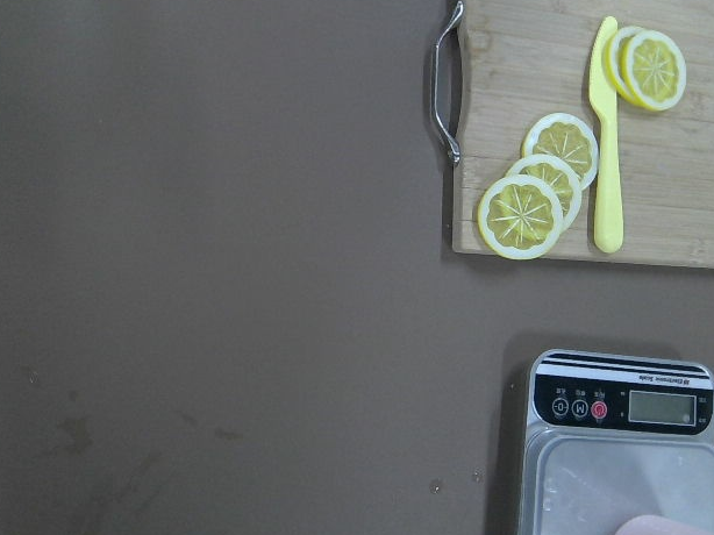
Point x=300, y=101 lies at roughly 36.6 cm from the camera.
A straight line from point x=221, y=475 to point x=300, y=101 would be 24.9 cm long.
The z-distance from the camera to point x=690, y=419 is 38.1 cm.
The z-distance from the camera to point x=221, y=475 is 33.9 cm.
The Euclidean distance from point x=335, y=92 to point x=172, y=9 measures 11.7 cm.
The camera sees point x=335, y=92 at a depth of 37.1 cm.
